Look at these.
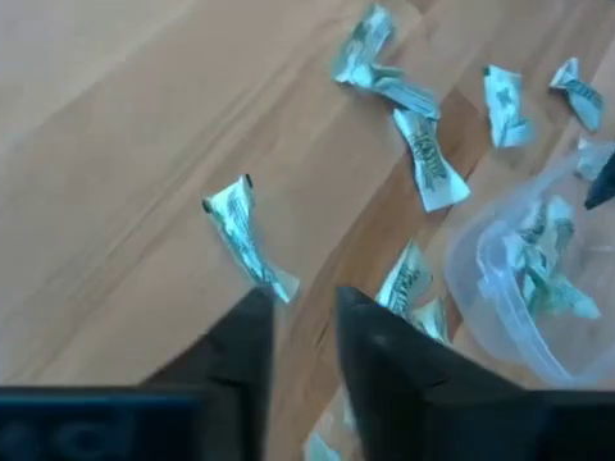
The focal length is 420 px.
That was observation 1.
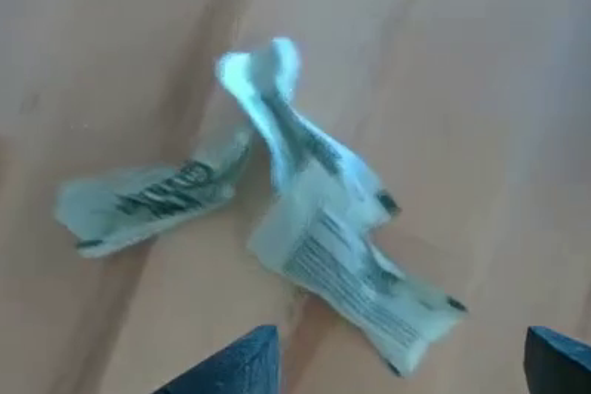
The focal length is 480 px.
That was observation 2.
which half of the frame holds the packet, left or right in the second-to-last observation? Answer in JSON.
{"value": "right"}
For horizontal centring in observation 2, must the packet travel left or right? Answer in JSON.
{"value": "right"}
